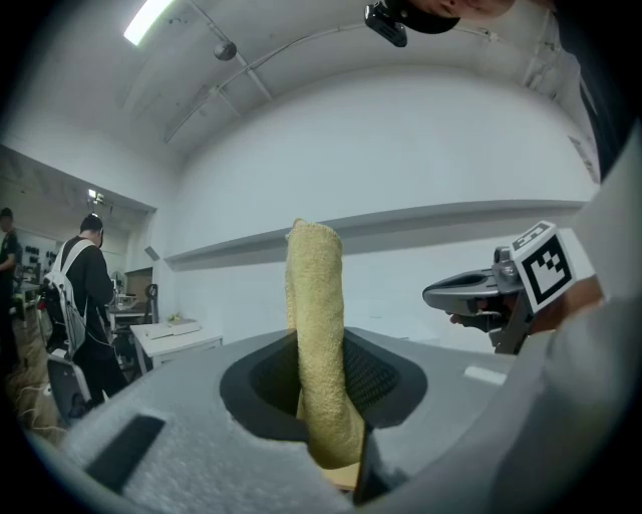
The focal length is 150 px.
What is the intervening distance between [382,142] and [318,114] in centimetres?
58.1

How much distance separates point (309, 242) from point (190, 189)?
2.113 metres

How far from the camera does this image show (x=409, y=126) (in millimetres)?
636

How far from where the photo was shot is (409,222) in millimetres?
734

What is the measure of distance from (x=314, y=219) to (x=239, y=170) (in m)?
0.874

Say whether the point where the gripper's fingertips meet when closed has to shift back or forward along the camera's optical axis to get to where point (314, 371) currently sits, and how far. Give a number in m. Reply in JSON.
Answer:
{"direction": "back", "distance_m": 0.020}

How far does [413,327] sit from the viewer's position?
64.2cm

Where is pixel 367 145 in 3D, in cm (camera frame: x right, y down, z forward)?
(25.5, -60.7, 70.5)

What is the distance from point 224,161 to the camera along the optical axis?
3.867ft

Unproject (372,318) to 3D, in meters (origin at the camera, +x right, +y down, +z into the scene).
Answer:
(0.264, 0.325, 0.721)

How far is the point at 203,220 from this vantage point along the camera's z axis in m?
1.111

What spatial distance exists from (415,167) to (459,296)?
72.4 centimetres

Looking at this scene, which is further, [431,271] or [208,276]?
[208,276]

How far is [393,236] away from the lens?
75.3 centimetres

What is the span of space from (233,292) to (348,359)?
1212 mm

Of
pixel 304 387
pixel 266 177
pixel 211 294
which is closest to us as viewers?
pixel 304 387

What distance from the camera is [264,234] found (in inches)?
33.96

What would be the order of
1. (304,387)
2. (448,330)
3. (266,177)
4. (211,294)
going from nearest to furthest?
(304,387) < (448,330) < (266,177) < (211,294)

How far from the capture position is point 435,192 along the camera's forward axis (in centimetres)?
55.8

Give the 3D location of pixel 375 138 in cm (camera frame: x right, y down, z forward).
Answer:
(30.5, -65.9, 69.6)

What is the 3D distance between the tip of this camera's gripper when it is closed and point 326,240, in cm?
6.5

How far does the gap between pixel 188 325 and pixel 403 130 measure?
216.2 centimetres

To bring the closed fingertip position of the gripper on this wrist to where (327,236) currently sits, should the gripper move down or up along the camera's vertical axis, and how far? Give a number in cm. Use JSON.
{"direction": "up", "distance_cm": 6.8}

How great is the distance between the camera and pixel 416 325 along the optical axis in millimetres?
638

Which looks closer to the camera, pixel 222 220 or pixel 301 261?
pixel 301 261

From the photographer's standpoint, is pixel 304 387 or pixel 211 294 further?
pixel 211 294

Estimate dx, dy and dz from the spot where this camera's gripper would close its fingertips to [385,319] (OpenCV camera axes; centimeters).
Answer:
(31.9, 27.3, 58.9)
